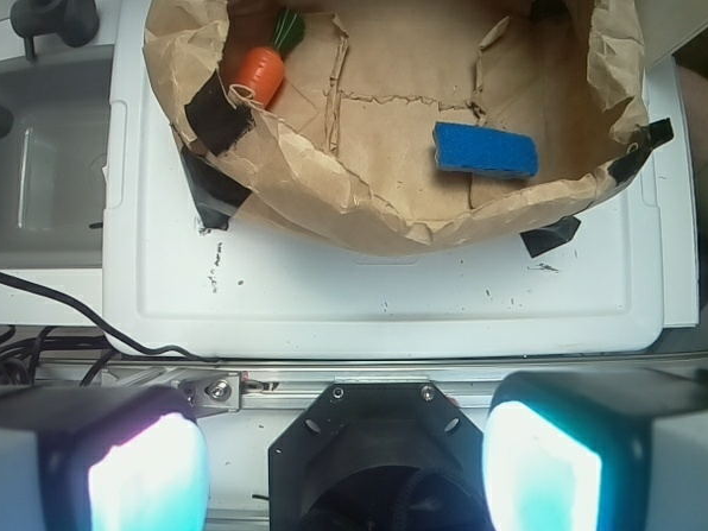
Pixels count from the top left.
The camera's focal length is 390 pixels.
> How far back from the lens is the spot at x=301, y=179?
Roughly 16.2 centimeters.
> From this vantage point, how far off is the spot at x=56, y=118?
Roughly 31.4 centimeters.
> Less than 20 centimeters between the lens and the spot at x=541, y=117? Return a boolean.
False
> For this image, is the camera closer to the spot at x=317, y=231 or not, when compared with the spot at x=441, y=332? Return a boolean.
True
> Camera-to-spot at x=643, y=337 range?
Roughly 28.4 centimeters.
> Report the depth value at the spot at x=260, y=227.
Roughly 27.9 centimeters.
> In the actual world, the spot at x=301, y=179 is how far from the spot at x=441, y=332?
Roughly 16.3 centimeters.
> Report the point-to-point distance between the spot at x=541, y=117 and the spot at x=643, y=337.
Roughly 17.9 centimeters.
